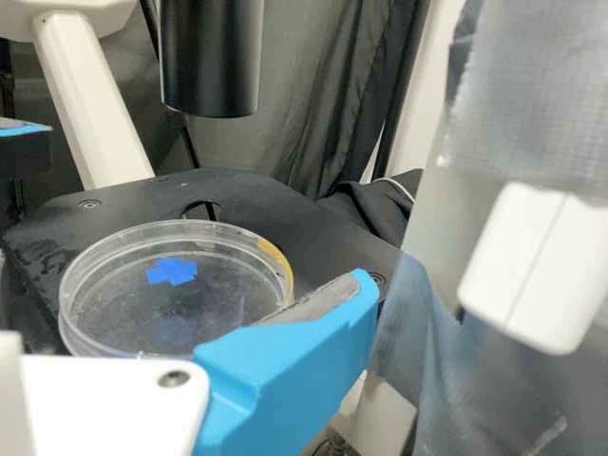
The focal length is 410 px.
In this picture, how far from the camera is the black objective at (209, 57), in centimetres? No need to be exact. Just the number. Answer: 18
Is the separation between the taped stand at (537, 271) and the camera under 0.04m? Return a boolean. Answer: false
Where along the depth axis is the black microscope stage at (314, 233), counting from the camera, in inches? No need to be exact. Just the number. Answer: 11
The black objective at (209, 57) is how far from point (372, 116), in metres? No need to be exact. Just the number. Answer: 0.98
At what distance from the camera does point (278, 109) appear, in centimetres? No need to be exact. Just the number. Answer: 103
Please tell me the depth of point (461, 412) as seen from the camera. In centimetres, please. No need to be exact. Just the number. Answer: 11
